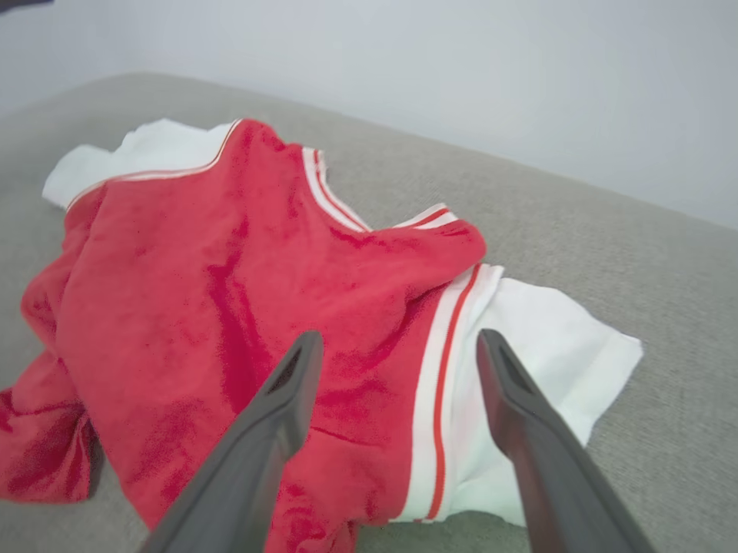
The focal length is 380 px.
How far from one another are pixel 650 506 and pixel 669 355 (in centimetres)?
8.8

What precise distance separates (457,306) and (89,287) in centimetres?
18.7

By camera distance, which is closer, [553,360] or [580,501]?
[580,501]

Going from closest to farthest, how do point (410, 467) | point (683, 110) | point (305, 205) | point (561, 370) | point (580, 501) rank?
point (580, 501) → point (410, 467) → point (561, 370) → point (305, 205) → point (683, 110)

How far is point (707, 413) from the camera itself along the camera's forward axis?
18.4cm

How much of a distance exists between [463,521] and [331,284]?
130mm

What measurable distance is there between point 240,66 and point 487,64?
46.4 cm

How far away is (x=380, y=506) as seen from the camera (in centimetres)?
14.0

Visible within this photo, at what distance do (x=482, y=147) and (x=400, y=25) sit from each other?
0.198 m

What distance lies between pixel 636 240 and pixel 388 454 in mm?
252

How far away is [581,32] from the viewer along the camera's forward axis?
40.1 cm

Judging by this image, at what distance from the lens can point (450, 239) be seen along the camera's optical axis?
0.226 m

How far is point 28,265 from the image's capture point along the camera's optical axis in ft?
0.952

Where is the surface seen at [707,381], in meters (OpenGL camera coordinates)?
(0.185, -0.058, -0.196)

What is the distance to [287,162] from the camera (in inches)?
12.04

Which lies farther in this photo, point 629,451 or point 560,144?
point 560,144

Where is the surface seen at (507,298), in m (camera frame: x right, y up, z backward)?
(0.081, -0.013, -0.219)

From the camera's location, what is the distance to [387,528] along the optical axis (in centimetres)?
16.5

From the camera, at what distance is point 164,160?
32.4 cm

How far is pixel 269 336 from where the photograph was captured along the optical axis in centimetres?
20.1

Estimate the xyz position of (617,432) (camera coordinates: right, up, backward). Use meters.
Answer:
(0.122, -0.077, -0.180)

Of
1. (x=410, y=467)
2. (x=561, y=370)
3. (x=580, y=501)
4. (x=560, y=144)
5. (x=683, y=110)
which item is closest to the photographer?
(x=580, y=501)

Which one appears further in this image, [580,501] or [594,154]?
[594,154]
